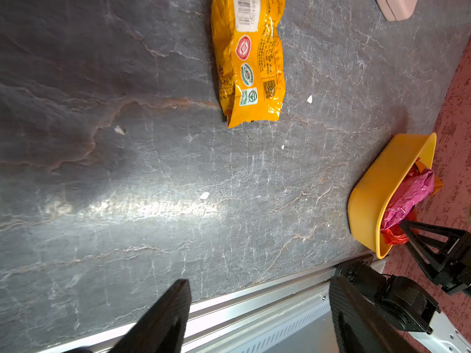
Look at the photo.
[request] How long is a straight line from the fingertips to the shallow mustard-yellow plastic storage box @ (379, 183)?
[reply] 0.325 meters
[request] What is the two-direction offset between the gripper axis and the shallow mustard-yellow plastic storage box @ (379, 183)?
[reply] right: 0.207 meters, down: 0.079 meters
